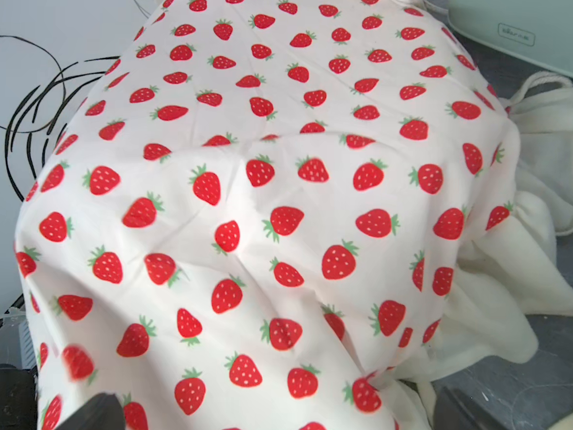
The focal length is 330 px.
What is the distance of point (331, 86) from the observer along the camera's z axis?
0.744 feet

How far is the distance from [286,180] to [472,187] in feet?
0.341

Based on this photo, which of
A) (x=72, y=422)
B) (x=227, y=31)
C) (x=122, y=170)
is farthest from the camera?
(x=227, y=31)

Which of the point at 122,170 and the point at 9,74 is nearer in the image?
the point at 122,170

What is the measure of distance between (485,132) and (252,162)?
0.447ft

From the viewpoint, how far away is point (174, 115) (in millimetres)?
211

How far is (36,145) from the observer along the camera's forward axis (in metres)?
0.481

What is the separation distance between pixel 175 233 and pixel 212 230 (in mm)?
20

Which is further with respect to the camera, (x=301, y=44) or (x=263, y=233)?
(x=301, y=44)

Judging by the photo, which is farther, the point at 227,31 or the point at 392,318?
the point at 227,31

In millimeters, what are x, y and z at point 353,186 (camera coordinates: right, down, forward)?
(36, -14, 177)

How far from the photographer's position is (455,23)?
1.266ft

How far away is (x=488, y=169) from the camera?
19.9cm

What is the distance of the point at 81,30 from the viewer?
0.450 meters

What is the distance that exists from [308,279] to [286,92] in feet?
0.410

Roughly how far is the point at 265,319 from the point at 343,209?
0.066m

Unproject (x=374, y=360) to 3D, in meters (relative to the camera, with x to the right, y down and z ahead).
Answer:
(0.046, 0.071, 0.171)

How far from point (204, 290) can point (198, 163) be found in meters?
0.065

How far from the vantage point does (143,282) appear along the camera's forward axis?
17.0cm

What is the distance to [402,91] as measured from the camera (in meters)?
0.212

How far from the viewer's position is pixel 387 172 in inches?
6.97

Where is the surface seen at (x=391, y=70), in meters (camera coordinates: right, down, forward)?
(0.071, -0.092, 0.228)

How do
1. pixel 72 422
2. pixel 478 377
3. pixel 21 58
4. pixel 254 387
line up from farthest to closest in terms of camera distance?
1. pixel 21 58
2. pixel 478 377
3. pixel 254 387
4. pixel 72 422
